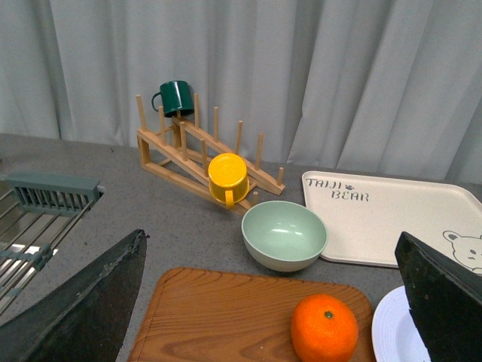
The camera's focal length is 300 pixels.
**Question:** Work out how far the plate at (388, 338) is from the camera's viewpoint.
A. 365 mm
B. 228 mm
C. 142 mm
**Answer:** A

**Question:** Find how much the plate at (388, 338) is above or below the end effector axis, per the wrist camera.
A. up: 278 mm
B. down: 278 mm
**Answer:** B

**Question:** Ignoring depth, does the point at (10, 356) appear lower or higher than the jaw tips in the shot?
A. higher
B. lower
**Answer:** B

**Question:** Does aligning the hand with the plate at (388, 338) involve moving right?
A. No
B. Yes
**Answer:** B

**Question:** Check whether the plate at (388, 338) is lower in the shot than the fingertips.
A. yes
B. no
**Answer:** A

